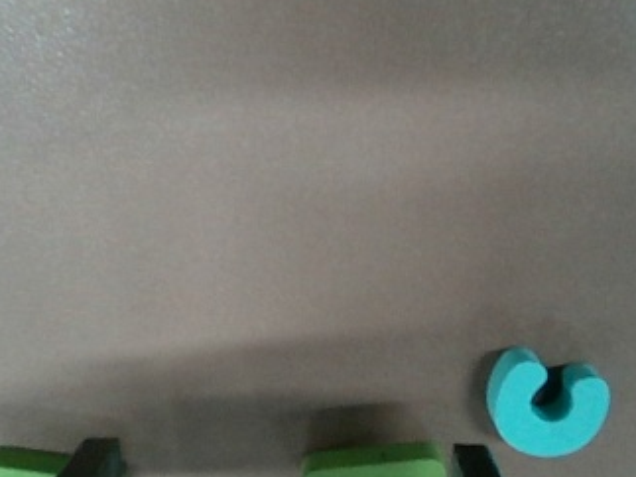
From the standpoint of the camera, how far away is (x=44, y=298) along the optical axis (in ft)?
0.543

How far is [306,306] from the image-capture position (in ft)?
0.547

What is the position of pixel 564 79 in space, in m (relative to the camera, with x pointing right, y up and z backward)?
(0.050, 0.032, -0.153)

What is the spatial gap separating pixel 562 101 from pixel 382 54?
3.8 centimetres

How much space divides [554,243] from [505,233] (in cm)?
1.1

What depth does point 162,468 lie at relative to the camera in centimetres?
17.8

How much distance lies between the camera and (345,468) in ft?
0.558

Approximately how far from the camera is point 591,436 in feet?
0.549

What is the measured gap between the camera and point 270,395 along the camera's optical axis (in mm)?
173

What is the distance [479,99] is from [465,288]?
0.041 m

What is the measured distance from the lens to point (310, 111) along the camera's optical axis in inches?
6.08

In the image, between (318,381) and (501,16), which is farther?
(318,381)

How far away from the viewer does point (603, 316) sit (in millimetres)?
168

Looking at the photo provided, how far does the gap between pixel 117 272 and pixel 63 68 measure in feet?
0.144

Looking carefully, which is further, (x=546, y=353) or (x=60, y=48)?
(x=546, y=353)

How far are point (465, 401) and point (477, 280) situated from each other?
0.095 feet

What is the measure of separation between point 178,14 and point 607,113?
0.089 m

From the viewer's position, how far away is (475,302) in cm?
16.7

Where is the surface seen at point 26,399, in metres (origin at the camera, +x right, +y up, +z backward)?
(-0.065, -0.036, -0.172)

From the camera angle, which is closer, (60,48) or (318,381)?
(60,48)

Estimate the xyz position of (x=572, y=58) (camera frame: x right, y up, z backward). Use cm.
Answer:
(5.1, 3.6, -15.2)
